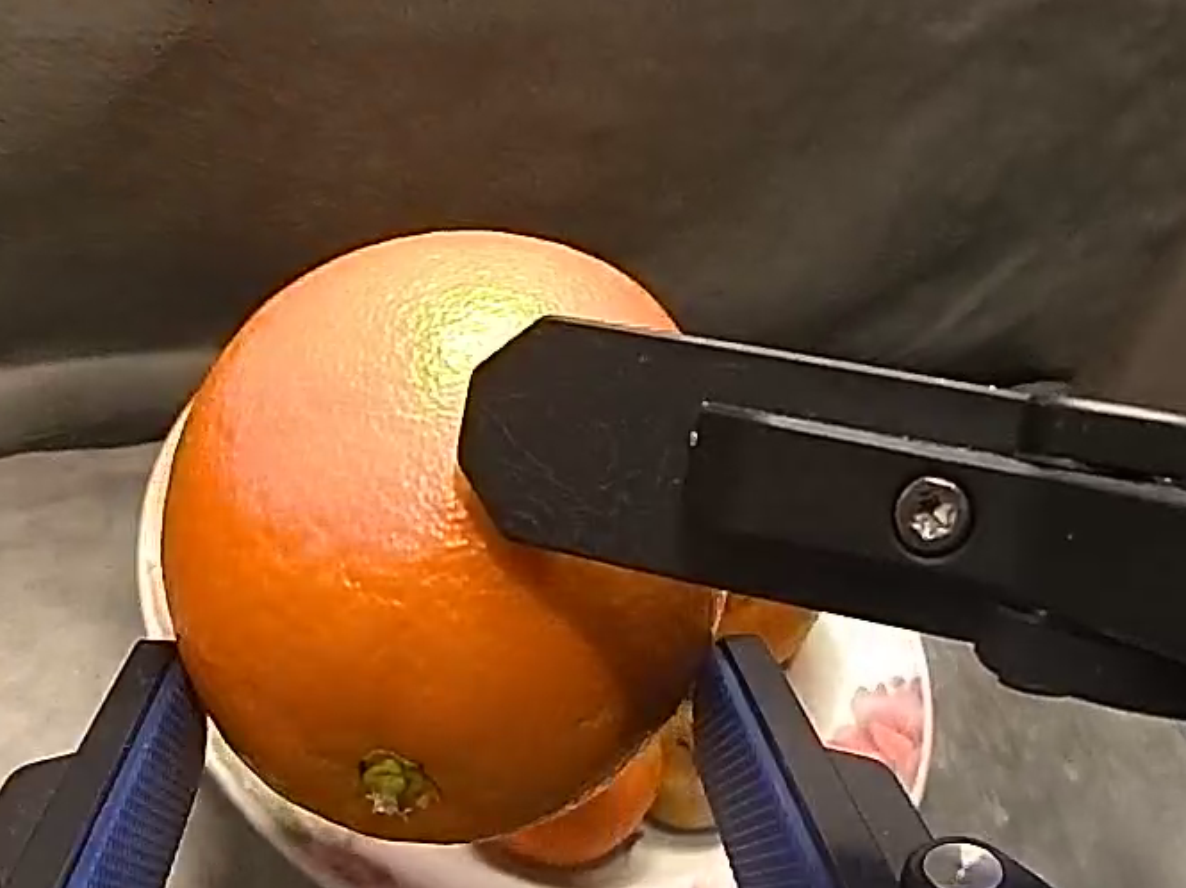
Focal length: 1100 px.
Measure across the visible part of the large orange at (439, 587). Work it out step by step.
Physical span ≈ 6.2 cm
Endpoints: (384, 243), (480, 838)
Apparent span = √((480 - 384)² + (838 - 243)²) = 603 px
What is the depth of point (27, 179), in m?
0.21
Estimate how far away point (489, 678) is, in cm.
9.5
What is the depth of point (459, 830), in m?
0.10
